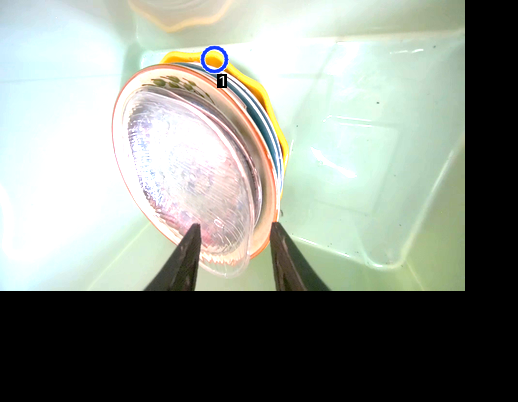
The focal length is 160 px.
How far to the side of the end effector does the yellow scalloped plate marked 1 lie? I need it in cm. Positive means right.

-1.6

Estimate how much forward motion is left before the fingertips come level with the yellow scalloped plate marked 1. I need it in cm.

9.1

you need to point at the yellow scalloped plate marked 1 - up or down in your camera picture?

up

